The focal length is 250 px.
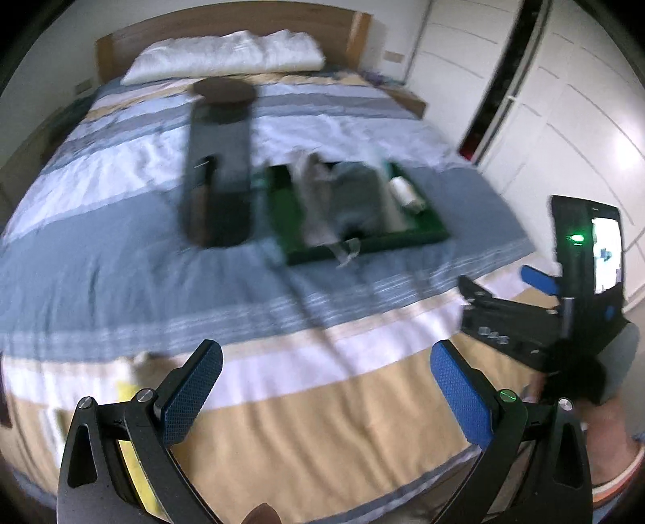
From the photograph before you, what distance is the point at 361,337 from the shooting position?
329 millimetres

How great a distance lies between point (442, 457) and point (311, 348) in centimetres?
24.4

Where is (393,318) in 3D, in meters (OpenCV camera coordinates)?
(0.099, 0.065, 0.351)

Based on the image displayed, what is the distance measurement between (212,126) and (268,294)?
9.24 inches

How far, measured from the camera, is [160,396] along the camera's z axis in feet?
0.210

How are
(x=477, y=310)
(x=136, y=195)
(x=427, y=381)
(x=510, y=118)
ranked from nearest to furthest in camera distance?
(x=477, y=310) < (x=427, y=381) < (x=136, y=195) < (x=510, y=118)

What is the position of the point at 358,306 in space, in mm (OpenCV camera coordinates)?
(47, 48, 355)

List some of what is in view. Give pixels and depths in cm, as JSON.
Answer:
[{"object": "pale drawstring bag", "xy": [312, 194], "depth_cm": 41.2}, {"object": "wooden lid", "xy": [224, 91], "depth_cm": 20.6}, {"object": "green tray", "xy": [403, 242], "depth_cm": 41.6}, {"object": "white tissue pack", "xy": [407, 194], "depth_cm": 46.6}, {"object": "folded grey towel", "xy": [359, 197], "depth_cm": 38.7}]

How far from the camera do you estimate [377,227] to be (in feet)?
1.257

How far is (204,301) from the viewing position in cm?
32.4

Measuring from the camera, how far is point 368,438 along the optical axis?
252 mm

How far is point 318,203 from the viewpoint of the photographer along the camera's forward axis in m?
0.406

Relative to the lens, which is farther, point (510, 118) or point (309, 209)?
point (510, 118)

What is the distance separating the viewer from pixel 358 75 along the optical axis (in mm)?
1282

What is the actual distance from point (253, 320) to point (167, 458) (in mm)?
288

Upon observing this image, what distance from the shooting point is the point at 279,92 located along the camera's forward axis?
33.96 inches

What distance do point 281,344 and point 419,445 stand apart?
23.1 centimetres

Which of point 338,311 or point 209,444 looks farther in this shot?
point 338,311
